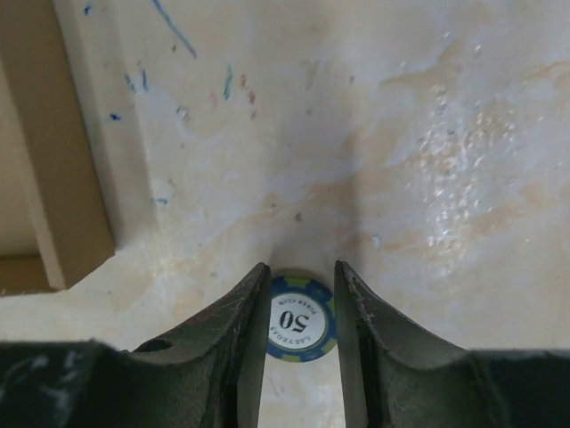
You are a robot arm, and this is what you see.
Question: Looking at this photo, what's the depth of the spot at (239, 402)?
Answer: The camera is 3.1 in from the spot at (239, 402).

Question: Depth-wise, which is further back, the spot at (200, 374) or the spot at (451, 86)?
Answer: The spot at (451, 86) sits farther back.

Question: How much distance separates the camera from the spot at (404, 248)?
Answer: Looks like 5.6 in.

